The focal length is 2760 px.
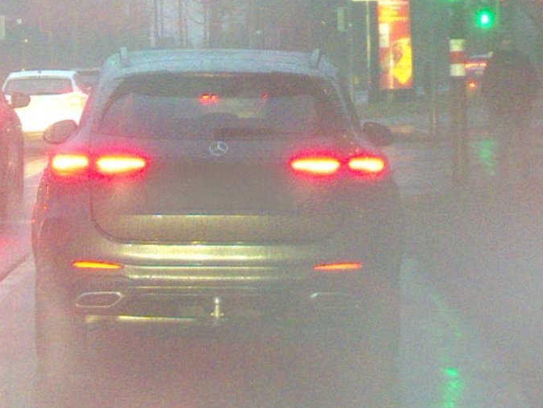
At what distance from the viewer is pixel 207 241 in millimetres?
13065

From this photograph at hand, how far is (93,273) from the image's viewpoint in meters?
13.1

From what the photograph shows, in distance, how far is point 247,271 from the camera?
13.0m

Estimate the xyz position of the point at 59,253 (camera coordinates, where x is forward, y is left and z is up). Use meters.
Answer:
(13.10, 1.00, -0.23)

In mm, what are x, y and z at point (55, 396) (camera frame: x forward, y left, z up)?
(13001, 1011, -891)

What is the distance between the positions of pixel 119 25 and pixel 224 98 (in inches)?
23.9

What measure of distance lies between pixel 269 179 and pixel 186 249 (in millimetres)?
506

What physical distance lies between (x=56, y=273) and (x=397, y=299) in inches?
63.6

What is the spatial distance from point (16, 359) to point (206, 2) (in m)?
1.88

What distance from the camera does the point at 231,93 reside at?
43.0 feet

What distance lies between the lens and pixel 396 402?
13.0m

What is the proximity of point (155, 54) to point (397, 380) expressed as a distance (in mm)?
1904

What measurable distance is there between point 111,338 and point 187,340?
354 millimetres

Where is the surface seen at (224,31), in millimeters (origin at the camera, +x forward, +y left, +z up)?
(13038, 220, 806)

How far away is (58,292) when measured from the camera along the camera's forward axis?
42.9ft

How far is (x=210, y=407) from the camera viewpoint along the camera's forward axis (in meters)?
13.1

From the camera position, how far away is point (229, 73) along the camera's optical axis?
43.1ft

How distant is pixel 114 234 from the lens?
516 inches
